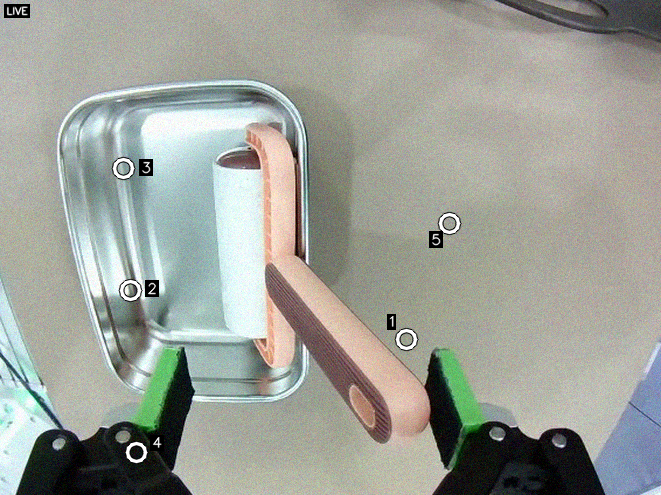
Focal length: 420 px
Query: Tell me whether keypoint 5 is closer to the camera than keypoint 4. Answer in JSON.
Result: {"estimate": false}
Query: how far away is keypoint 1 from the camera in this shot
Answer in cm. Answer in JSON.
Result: {"estimate_cm": 30.0}
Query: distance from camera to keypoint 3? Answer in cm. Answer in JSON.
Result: {"estimate_cm": 23.4}
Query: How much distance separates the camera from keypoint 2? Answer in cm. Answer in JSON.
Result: {"estimate_cm": 25.8}
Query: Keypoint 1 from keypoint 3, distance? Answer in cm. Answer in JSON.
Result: {"estimate_cm": 22.5}
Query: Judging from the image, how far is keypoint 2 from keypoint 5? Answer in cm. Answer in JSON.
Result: {"estimate_cm": 21.3}
